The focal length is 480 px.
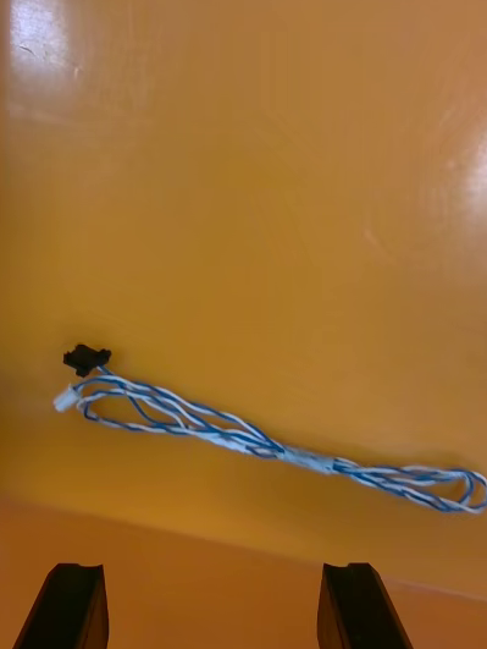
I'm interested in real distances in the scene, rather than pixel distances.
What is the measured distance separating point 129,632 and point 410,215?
152 mm

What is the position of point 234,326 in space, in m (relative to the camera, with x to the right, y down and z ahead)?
(-0.003, 0.001, 0.155)

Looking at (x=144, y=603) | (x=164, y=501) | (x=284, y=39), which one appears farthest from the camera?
(x=164, y=501)

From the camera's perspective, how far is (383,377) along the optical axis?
161 millimetres

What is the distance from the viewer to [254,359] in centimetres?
15.8

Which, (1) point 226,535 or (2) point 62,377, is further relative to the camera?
(1) point 226,535

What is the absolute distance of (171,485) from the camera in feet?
0.568

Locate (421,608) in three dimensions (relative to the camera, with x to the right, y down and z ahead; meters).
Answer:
(0.068, 0.109, 0.183)

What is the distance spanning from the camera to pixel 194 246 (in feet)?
0.482

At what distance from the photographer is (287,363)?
159 millimetres

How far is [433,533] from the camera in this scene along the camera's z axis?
0.182 metres

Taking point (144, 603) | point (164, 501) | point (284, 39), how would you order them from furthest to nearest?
point (164, 501) → point (144, 603) → point (284, 39)

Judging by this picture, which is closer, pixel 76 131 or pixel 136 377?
pixel 76 131

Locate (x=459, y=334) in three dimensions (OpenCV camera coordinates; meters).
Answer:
(0.069, 0.003, 0.157)

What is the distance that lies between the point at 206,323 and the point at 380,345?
5.6cm

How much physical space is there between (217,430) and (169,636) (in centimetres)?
6.5

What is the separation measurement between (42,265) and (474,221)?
5.17 inches

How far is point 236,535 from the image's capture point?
180mm

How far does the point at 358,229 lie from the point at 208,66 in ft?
0.203

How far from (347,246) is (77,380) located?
97mm

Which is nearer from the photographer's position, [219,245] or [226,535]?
[219,245]

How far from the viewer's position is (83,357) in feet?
0.490

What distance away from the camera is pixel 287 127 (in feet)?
0.452
